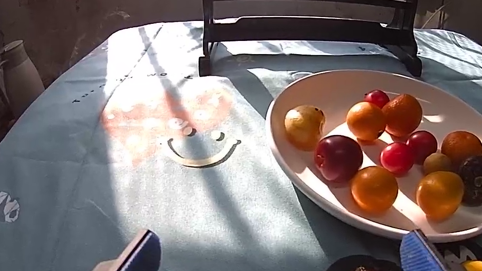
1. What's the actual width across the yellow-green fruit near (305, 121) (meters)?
Somewhere near 0.035 m.
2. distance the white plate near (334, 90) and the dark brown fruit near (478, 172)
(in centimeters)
Around 19.3 cm, point to point.
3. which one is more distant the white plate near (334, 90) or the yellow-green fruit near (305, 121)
The more distant is the white plate.
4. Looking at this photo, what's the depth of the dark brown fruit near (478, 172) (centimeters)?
The depth is 21.8 cm.
